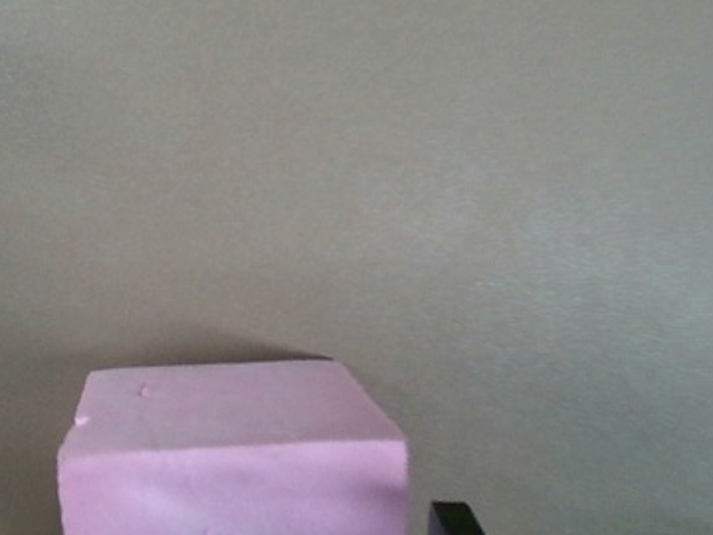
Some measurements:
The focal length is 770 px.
Question: depth from camera for the spot at pixel (688, 351)
[A] 42.1 cm [B] 22.2 cm
Answer: [B]

Question: What's the depth to the spot at pixel (305, 80)?
[A] 12.3 cm [B] 29.0 cm [C] 18.9 cm
Answer: [C]

Question: How much further away from here is the spot at pixel (575, 373) than the spot at pixel (86, 474)?
[A] 12.5 cm [B] 8.7 cm
Answer: [B]

